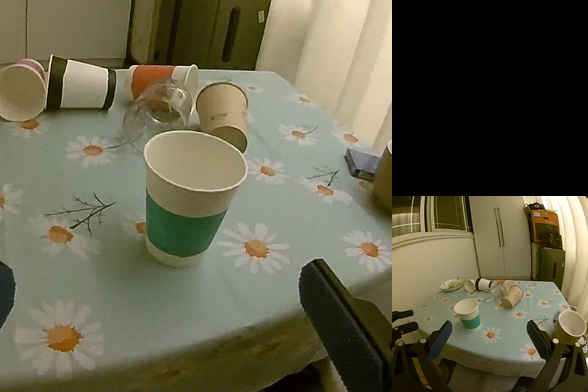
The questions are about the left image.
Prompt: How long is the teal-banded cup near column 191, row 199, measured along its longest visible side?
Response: around 101 millimeters

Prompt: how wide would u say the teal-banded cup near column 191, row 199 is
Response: around 62 millimeters

